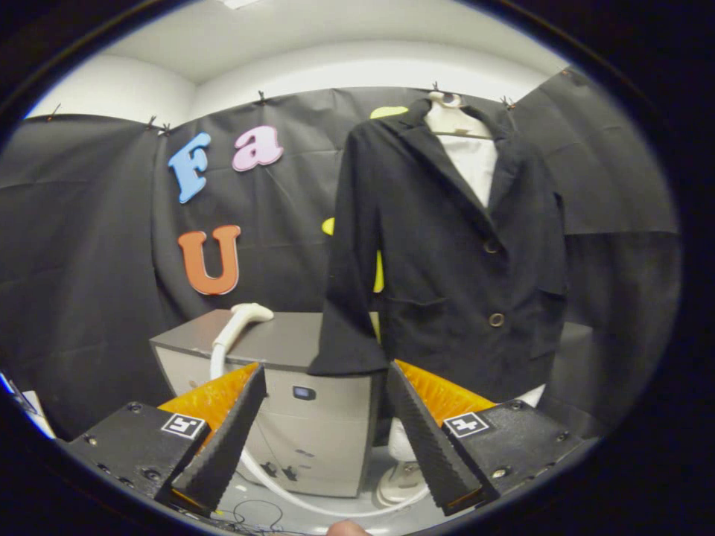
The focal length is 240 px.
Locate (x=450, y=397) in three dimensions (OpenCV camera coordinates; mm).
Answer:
(49, 73, 96)

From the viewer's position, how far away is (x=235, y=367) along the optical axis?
36.4 cm

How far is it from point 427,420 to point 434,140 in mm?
435

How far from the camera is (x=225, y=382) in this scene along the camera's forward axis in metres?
0.103

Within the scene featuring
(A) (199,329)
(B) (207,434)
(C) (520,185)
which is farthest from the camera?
(A) (199,329)

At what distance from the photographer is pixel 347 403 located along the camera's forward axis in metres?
0.359

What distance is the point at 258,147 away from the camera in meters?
0.771

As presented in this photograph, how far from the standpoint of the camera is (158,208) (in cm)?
72.9

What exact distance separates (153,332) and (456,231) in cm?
113.3

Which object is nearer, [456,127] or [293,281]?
[456,127]

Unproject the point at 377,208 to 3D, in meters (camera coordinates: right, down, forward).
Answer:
(0.033, -0.111, 0.377)

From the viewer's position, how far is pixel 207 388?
90 millimetres

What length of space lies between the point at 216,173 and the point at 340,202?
0.707 meters

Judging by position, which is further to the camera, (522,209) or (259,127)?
(259,127)

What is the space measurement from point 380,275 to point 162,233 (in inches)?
36.68

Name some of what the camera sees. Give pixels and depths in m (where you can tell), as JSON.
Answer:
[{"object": "grey cabinet", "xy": [293, 394], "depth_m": 0.362}, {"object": "thin dark cable", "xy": [256, 514]}, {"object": "white shirt", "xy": [476, 164], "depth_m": 0.353}, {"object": "white hanger", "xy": [453, 119]}, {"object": "black jacket", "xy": [457, 246], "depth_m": 0.336}]

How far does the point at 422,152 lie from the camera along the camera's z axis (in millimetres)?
333

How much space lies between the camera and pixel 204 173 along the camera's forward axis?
0.765 meters
